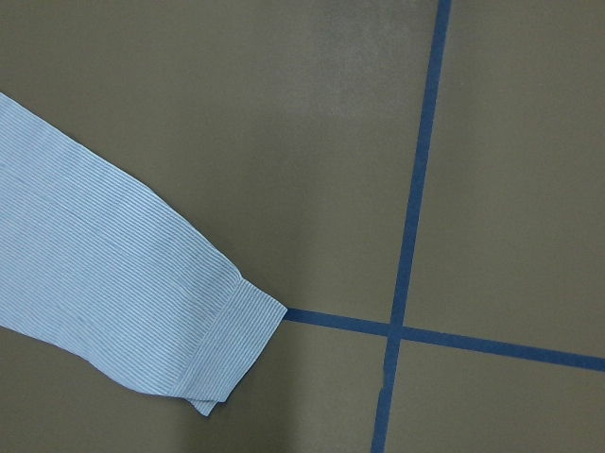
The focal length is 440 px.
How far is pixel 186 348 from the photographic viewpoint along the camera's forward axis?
1.116 ft

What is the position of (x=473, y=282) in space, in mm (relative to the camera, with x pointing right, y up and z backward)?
(130, -44, -335)

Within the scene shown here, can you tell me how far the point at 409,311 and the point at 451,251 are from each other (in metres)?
0.057

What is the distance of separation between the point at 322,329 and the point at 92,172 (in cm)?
22.5

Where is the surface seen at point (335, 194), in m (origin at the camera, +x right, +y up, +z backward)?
(0.025, 0.024, -0.343)

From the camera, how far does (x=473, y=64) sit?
34.1 cm

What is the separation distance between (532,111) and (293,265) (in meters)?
0.220

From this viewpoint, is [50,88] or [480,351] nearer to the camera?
[480,351]

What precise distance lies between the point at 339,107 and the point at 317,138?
3.1 cm

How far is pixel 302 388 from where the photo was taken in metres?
0.339

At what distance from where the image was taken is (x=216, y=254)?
1.121 ft

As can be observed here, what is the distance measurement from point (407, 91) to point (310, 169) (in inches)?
3.86

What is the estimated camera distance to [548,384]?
32.8cm

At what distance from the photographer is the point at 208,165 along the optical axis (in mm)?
350

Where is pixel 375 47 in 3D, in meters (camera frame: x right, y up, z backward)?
(0.057, 0.141, -0.346)

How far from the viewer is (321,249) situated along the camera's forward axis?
34.2 cm

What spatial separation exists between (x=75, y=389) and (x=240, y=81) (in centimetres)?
28.1

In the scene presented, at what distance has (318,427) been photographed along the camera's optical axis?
0.337 m

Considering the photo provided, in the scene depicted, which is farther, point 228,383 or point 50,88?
point 50,88

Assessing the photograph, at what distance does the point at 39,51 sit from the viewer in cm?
36.2
